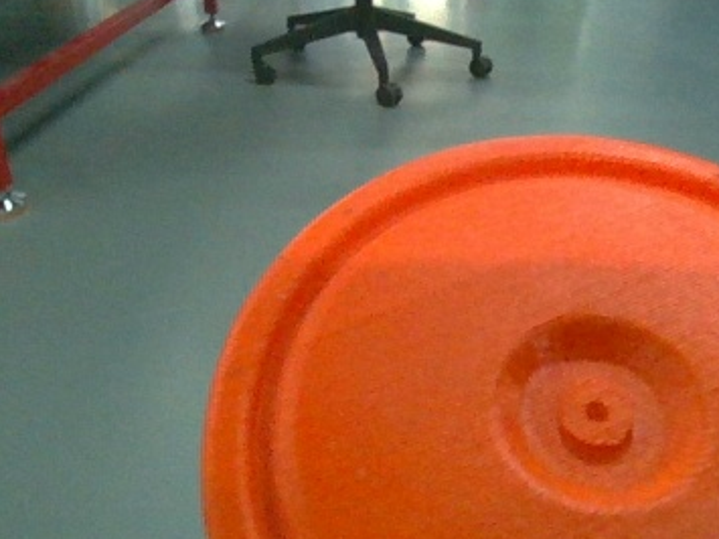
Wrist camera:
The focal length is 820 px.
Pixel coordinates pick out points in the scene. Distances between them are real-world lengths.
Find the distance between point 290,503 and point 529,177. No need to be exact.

3cm

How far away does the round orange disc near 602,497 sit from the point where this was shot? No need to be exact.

6cm

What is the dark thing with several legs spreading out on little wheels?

The base of a swivel chair

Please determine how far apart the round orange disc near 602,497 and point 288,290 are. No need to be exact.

3cm

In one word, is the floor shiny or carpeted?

Shiny

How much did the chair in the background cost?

The photo can't tell us what the chair cost.

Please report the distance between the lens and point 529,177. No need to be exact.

7cm

